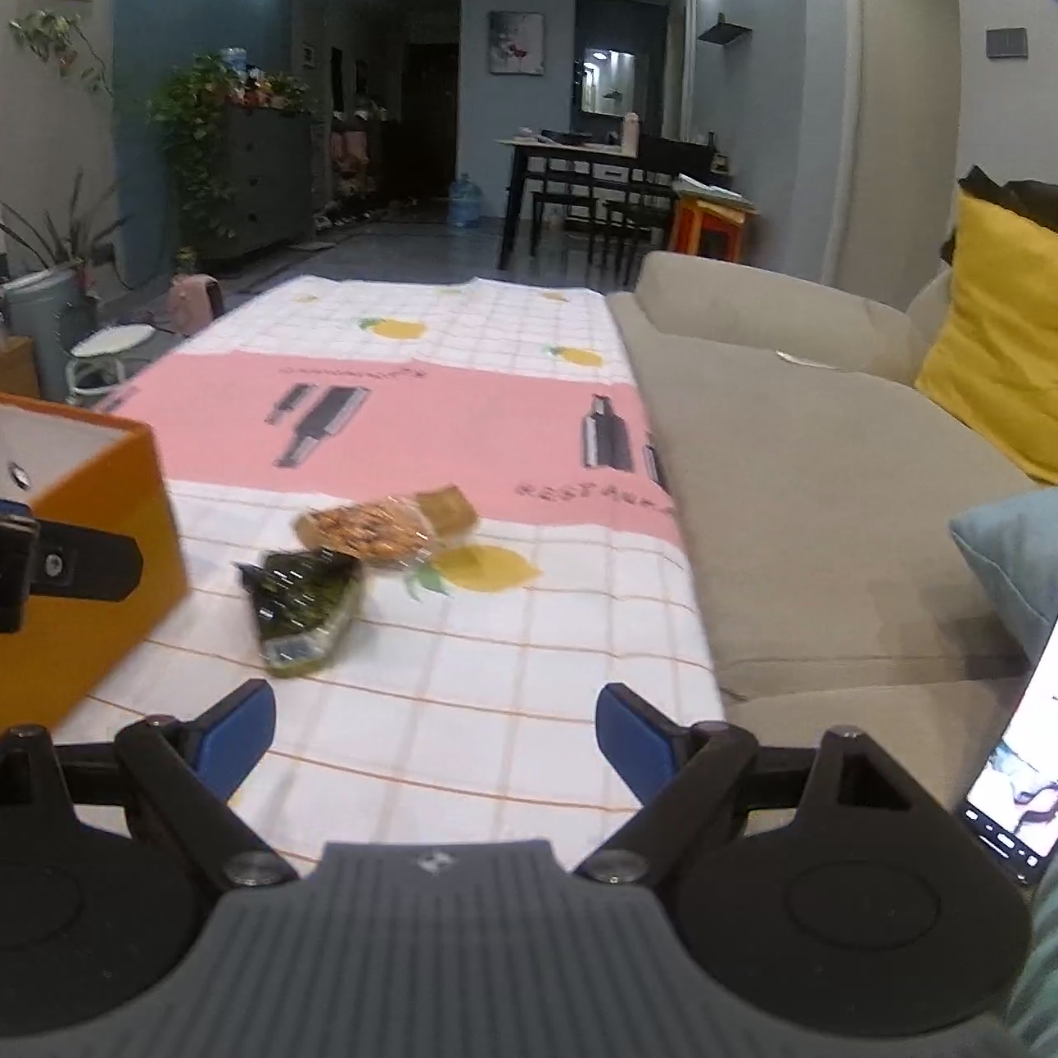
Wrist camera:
the green snack @ column 304, row 594 or the orange box @ column 94, row 468 nearer camera: the orange box
the green snack @ column 304, row 594 - width: 61 millimeters
